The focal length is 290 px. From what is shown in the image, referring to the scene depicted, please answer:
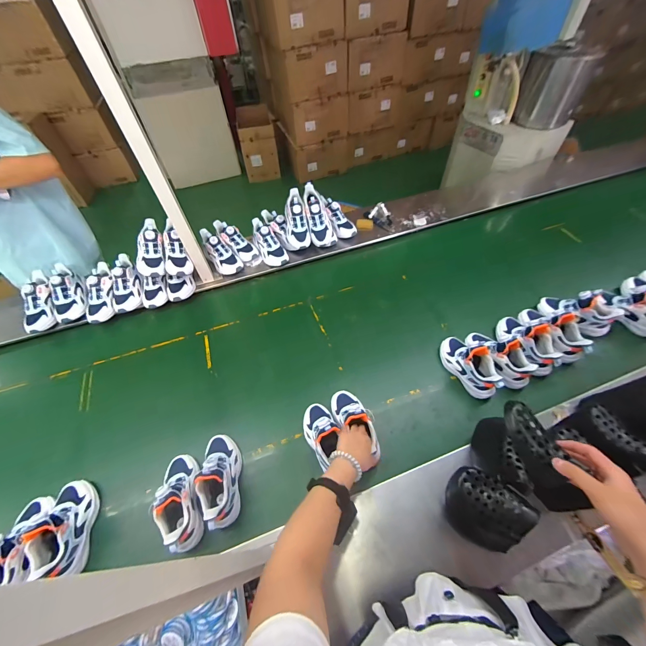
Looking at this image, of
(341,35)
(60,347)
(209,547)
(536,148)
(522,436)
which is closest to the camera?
(522,436)

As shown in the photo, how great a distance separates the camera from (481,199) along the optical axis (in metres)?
1.63

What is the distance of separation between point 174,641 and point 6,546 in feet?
1.25

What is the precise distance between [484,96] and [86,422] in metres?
2.13

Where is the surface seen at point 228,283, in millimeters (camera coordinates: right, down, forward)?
(-363, -150, 1109)

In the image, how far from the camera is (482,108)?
1473 mm

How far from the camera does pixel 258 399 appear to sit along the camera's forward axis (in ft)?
2.96

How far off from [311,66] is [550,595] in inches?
121.21

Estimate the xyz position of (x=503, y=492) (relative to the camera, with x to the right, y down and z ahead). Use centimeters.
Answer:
(29.2, 27.4, 46.7)

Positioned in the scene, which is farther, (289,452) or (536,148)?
(536,148)

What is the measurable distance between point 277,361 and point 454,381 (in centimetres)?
54.4

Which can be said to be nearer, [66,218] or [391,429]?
[391,429]

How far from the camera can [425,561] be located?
592 millimetres

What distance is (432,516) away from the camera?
0.64 meters

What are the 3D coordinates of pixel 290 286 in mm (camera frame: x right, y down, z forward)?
(-129, -143, 1134)

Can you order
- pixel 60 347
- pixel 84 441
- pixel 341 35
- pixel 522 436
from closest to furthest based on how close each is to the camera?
pixel 522 436 → pixel 84 441 → pixel 60 347 → pixel 341 35

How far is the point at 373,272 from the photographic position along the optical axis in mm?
1116

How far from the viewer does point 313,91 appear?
2.25 meters

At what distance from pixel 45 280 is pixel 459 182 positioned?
2010 mm

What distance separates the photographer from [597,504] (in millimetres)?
348

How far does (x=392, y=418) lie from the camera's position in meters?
0.78

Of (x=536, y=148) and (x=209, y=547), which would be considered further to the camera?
(x=536, y=148)

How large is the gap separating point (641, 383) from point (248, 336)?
3.193 ft
